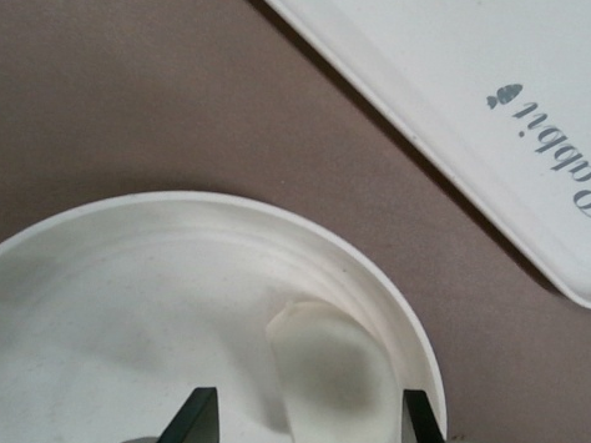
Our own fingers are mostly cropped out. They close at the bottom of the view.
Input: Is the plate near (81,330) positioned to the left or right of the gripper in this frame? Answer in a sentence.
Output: Relative to the end effector, the plate near (81,330) falls on the left.
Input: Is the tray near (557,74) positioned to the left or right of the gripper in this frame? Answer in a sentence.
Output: Relative to the end effector, the tray near (557,74) falls on the right.
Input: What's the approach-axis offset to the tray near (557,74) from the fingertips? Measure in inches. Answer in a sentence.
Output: Along the gripper's pointing direction, the tray near (557,74) lies ahead of the fingertips by 2.0in.
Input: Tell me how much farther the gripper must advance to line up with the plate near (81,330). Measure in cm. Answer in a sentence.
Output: Along where the gripper points, the separation between its tips and the plate near (81,330) is 1.5cm.
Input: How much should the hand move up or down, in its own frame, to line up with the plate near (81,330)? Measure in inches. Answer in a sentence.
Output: The TCP, moving up or down in gripper coordinates to center on the plate near (81,330), needs to go 1.2in up.
